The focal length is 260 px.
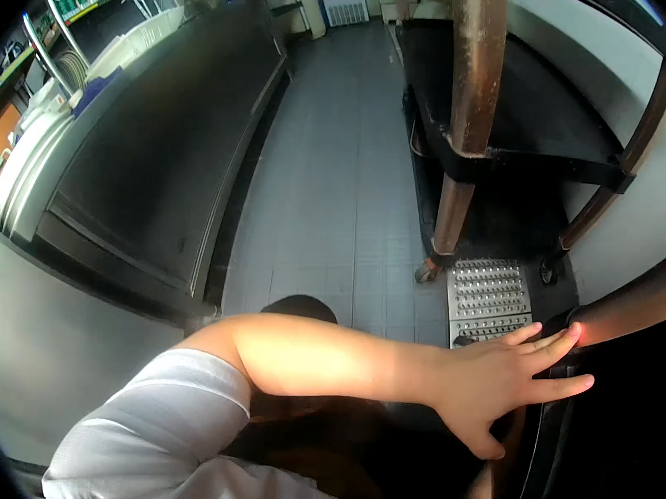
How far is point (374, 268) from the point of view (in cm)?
84.1

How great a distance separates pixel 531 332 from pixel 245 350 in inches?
12.21

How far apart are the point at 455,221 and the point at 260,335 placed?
0.45 meters

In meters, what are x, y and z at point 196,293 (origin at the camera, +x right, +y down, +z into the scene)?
(-0.444, 0.143, 0.753)

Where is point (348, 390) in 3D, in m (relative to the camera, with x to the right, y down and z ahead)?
(0.013, 0.130, 0.213)

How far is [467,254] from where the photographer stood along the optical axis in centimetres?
77.0

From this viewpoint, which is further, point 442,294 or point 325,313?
point 442,294

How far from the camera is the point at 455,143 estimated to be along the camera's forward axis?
12.91 inches

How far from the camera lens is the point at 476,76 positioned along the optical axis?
0.692 ft

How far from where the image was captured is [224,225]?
1.06 metres

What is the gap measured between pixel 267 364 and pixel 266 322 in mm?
43

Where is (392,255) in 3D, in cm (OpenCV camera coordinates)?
(19.8, 2.1, 84.8)

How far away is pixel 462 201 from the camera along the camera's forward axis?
0.44 meters

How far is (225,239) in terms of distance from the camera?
1.04 m

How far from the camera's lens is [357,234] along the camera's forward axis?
0.91 m

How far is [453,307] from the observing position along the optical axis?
72.7cm

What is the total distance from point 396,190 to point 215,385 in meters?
0.92

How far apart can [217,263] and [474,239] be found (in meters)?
0.97

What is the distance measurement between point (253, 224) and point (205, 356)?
34.74 inches

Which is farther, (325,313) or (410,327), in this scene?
(410,327)
